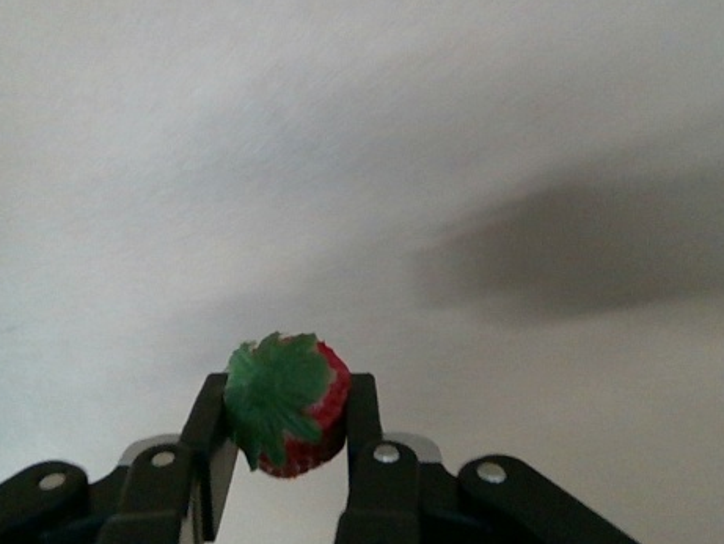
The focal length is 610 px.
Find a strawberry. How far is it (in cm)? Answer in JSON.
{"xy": [289, 382], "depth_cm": 14.1}
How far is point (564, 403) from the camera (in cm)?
19.0
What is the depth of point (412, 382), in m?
0.213
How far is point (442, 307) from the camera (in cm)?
19.8
